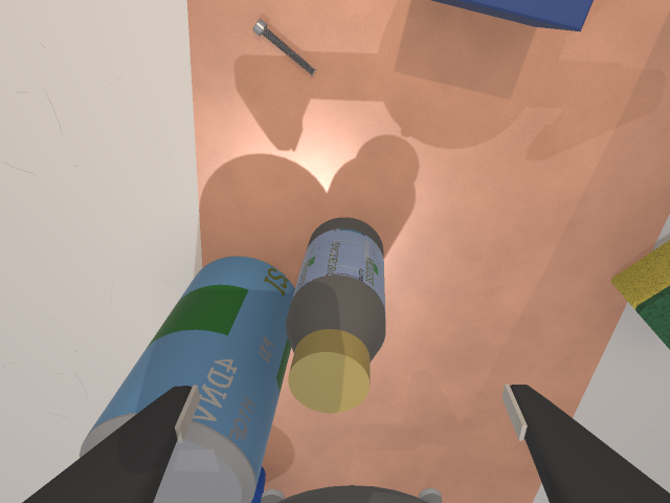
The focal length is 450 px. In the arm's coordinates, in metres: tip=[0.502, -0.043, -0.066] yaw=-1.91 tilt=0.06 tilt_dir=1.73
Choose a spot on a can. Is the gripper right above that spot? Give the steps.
Can: pixel (228, 372)
Going straight down, the gripper lands at: (352, 374)
Offset right in the picture ≈ -0.051 m
Offset up in the picture ≈ -0.013 m
Picture right, in the arm's axes = (cos(yaw), sin(yaw)) = (cos(-1.91), sin(-1.91)) = (-0.333, -0.943)
Picture up, in the arm's axes = (-sin(yaw), cos(yaw)) = (0.943, -0.333)
Move = offset right × picture right + offset up × picture up = -0.051 × (-0.333, -0.943) + (-0.013) × (0.943, -0.333) = (0.005, 0.052) m
Goal = tip + move = (0.502, -0.043) + (0.005, 0.052) = (0.507, 0.009) m
Distance to move = √(0.005² + 0.052²) = 0.052 m
Lined up (within 0.02 m)? 0.052 ≥ 0.02, so no
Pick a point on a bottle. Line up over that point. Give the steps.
Bottle: pixel (337, 315)
Going straight down, the gripper lands at: (352, 374)
Offset right in the picture ≈ -0.007 m
Offset up in the picture ≈ 0.011 m
Picture right, in the arm's axes = (cos(yaw), sin(yaw)) = (cos(-1.91), sin(-1.91)) = (-0.333, -0.943)
Picture up, in the arm's axes = (-sin(yaw), cos(yaw)) = (0.943, -0.333)
Move = offset right × picture right + offset up × picture up = -0.007 × (-0.333, -0.943) + 0.011 × (0.943, -0.333) = (0.013, 0.003) m
Goal = tip + move = (0.502, -0.043) + (0.013, 0.003) = (0.515, -0.040) m
Distance to move = √(0.013² + 0.003²) = 0.013 m
Already lined up (within 0.02 m)? 0.013 < 0.02, so yes
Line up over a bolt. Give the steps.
Bolt: pixel (281, 45)
Going straight down, the gripper lands at: (352, 374)
Offset right in the picture ≈ -0.037 m
Offset up in the picture ≈ 0.102 m
Picture right, in the arm's axes = (cos(yaw), sin(yaw)) = (cos(-1.91), sin(-1.91)) = (-0.333, -0.943)
Picture up, in the arm's axes = (-sin(yaw), cos(yaw)) = (0.943, -0.333)
Move = offset right × picture right + offset up × picture up = -0.037 × (-0.333, -0.943) + 0.102 × (0.943, -0.333) = (0.109, 0.001) m
Goal = tip + move = (0.502, -0.043) + (0.109, 0.001) = (0.611, -0.042) m
Distance to move = √(0.109² + 0.001²) = 0.109 m
Already lined up (within 0.02 m)? 0.109 ≥ 0.02, so no
